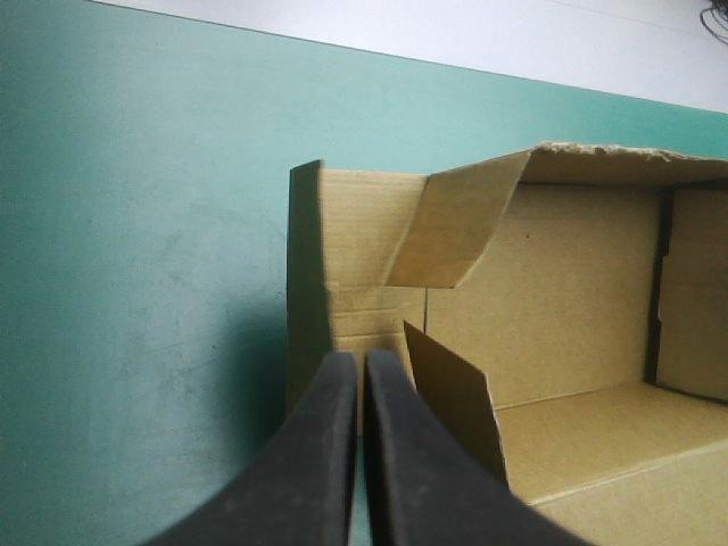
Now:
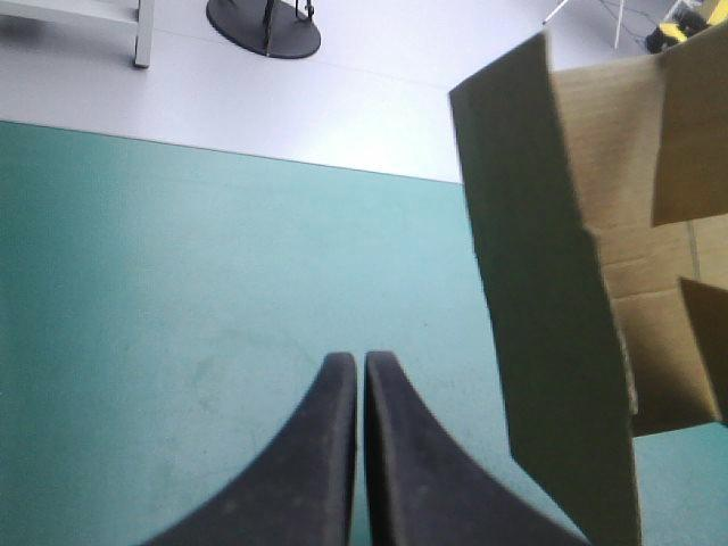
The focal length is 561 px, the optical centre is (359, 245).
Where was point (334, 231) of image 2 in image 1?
[311, 109]
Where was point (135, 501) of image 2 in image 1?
[108, 366]
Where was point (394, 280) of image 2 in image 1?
[372, 162]
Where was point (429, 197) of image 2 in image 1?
[412, 77]
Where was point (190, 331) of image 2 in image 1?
[158, 206]
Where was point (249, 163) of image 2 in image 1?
[218, 31]
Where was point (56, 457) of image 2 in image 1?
[23, 324]
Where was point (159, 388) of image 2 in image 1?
[128, 261]
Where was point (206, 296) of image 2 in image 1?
[174, 171]
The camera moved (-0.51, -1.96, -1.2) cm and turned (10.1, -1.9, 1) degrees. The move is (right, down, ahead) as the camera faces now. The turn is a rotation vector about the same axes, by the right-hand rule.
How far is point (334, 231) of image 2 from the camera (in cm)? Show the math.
In image 1: (311, 109)
Lens distortion: small
With the camera's turn undone = (311, 109) rotated by (-10.1, 1.9, -1) degrees = (329, 211)
Shift in y = 211 - 231 = -20 px
Pixels from centre = 211 - 245 = -34 px
Depth = (focal length · move down - pixels from centre · move ahead) / shift = (561 · (-1.96) - (-34) · (-1.2)) / (-20) = (-1099.56 - 40.8) / (-20) = -1140.36 / (-20) = 57.0 cm
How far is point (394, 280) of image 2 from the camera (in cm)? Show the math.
In image 1: (372, 162)
Lens distortion: small
With the camera's turn undone = (372, 162) rotated by (-10.1, 1.9, -1) degrees = (390, 261)
Shift in y = 261 - 280 = -19 px
Pixels from centre = 261 - 245 = 16 px
Depth = (focal length · move down - pixels from centre · move ahead) / shift = (561 · (-1.96) - 16 · (-1.2)) / (-19) = (-1099.56 - (-19.2)) / (-19) = -1080.36 / (-19) = 56.9 cm
